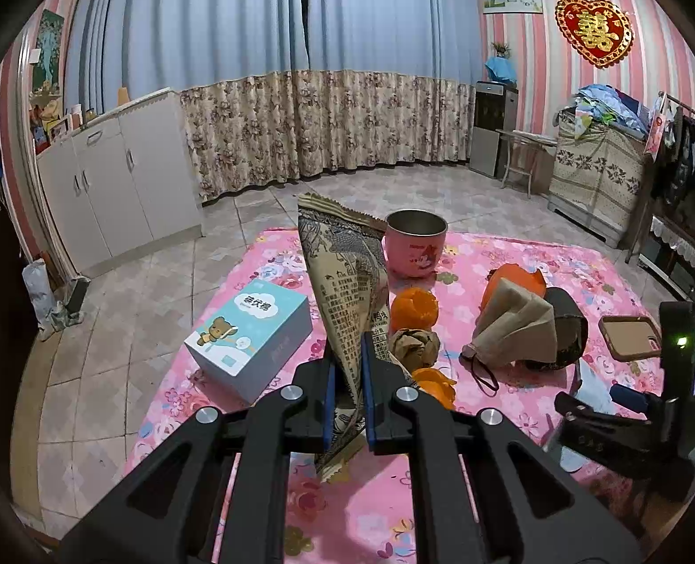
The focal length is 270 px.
(1) Tell me: the point at (533, 286) or the point at (139, 247), which is nearer the camera?
Solution: the point at (533, 286)
(2) Tell me: the point at (248, 345) or the point at (244, 194), which is nearer the camera?
Solution: the point at (248, 345)
(3) Tell me: the point at (478, 333) or the point at (361, 152), which is nearer the camera?
Solution: the point at (478, 333)
(4) What's the camera depth reading for the point at (470, 405)? Roughly is fine.
Solution: 20 cm
(5) How long would a straight line from the point at (139, 247) to the point at (533, 286) be? Roughly is fine.
Solution: 182 cm
